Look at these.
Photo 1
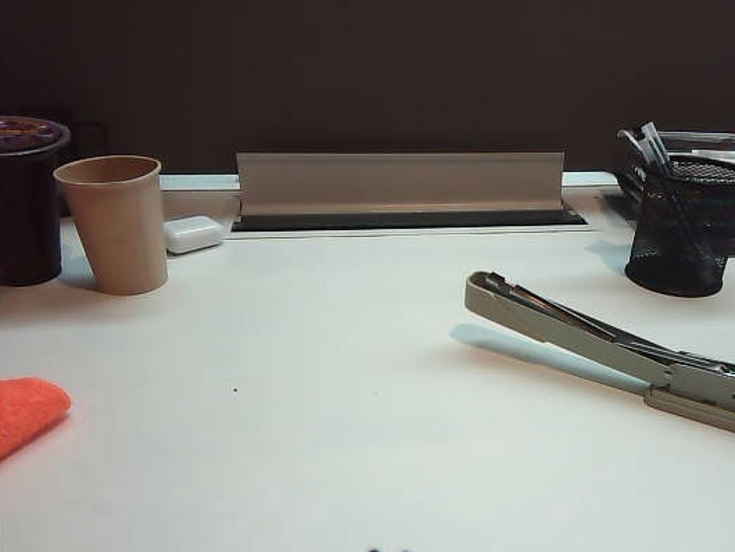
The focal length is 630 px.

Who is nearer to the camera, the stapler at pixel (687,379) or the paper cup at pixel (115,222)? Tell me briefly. I'd say the stapler.
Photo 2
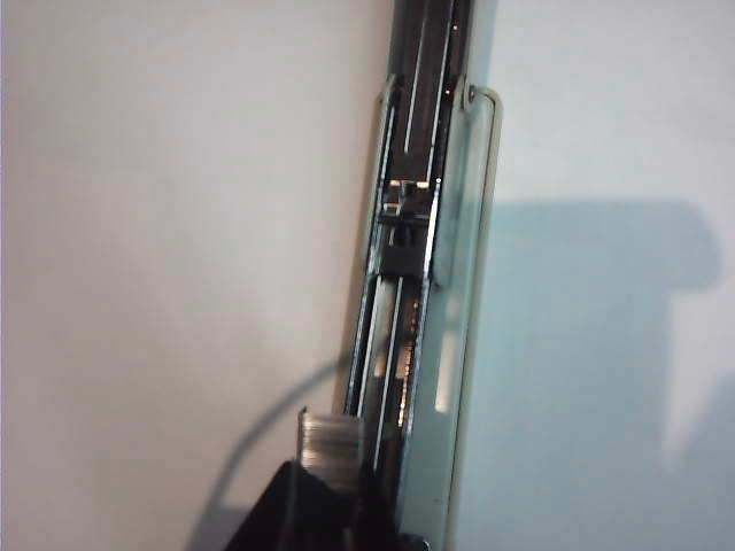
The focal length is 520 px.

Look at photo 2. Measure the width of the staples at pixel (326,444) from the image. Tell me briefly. I'd estimate 1.2cm.
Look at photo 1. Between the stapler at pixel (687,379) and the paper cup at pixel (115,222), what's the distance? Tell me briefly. Approximately 42.1cm.
